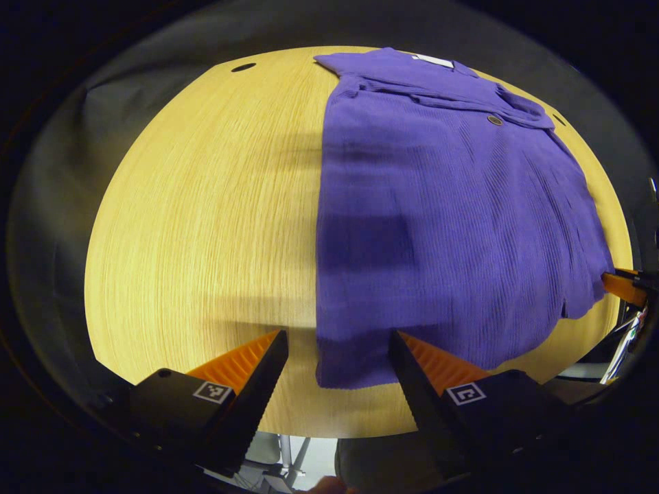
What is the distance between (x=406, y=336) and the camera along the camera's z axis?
0.410 ft

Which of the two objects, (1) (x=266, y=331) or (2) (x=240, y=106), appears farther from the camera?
(2) (x=240, y=106)

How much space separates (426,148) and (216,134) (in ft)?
0.774

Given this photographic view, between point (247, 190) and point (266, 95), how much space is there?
190 mm

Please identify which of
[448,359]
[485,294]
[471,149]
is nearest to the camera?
[448,359]

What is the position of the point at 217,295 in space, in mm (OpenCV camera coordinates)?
(-88, 42, 151)

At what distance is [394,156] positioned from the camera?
175mm

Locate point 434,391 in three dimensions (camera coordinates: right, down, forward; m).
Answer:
(0.045, 0.072, 0.068)

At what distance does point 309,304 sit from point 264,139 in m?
0.184

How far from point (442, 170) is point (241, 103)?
0.905ft

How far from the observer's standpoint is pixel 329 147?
181mm

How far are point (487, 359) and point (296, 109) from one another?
13.32 inches

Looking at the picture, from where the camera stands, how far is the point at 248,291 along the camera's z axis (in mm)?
151

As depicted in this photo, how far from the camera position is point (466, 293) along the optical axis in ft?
0.452

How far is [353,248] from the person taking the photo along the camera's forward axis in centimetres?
15.4

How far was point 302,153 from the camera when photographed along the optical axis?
0.184 metres

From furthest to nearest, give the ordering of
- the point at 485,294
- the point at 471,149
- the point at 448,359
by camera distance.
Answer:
1. the point at 471,149
2. the point at 485,294
3. the point at 448,359

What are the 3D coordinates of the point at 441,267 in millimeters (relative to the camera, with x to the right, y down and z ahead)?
(82, 17, 146)

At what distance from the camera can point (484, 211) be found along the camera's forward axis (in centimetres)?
15.6

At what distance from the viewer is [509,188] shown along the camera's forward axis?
159mm

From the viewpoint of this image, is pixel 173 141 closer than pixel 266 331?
No

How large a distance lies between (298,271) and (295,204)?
60mm

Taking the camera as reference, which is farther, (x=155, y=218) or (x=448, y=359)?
(x=155, y=218)
